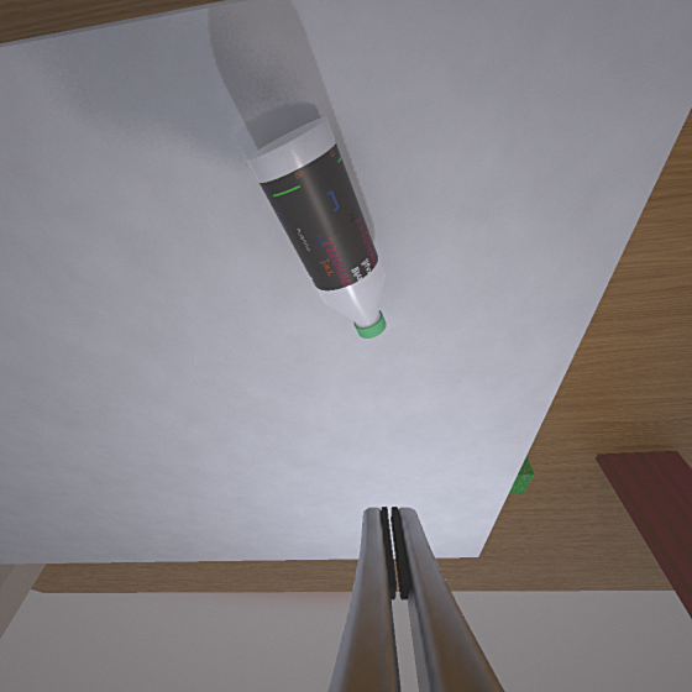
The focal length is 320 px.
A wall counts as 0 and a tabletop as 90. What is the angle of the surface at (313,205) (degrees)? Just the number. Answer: 81
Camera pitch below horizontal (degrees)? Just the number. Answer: 48
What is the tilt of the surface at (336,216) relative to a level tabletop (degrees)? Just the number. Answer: 32
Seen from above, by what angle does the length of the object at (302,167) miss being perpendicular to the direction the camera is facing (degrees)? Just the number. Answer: 68
